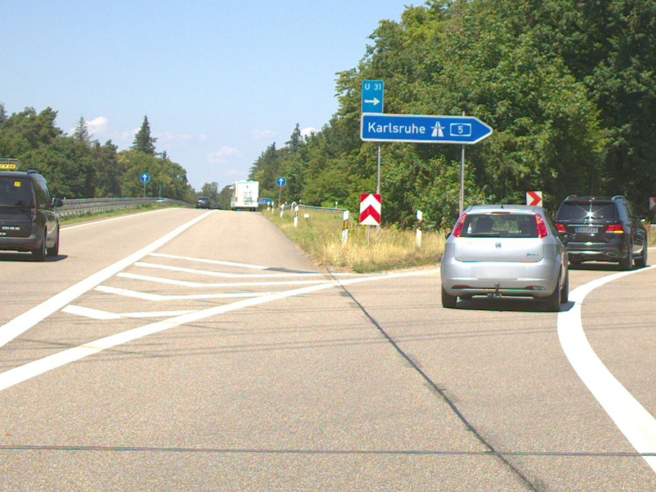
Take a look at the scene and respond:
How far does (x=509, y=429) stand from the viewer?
12.7m

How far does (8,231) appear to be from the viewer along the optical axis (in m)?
36.6

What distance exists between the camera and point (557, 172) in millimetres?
66073

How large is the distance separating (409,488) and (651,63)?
63098 mm

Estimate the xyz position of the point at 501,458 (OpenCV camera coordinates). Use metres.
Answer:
(1.02, 1.25, 11.31)

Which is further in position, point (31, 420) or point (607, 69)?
point (607, 69)

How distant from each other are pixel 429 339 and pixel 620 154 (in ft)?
170

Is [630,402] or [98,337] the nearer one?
[630,402]

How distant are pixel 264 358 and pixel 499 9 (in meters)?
59.0

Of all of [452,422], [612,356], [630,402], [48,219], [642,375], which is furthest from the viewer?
[48,219]

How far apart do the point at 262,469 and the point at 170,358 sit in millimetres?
7121

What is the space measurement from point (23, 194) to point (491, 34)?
40524 mm

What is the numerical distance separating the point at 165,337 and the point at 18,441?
8075 mm

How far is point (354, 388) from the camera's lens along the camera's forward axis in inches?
598

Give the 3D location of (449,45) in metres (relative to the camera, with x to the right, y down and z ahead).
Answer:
(4.74, -7.80, 74.71)

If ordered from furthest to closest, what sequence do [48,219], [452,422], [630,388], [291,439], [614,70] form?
[614,70] > [48,219] > [630,388] > [452,422] > [291,439]

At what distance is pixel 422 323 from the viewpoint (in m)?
23.0

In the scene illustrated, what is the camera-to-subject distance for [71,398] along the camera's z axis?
1411 cm

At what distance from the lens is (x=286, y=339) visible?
2022 cm

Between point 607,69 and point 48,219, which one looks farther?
point 607,69

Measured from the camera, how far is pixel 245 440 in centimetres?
1194

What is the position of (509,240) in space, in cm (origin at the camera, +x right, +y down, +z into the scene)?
(243, -7, 2559)

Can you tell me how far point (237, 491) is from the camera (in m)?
9.95
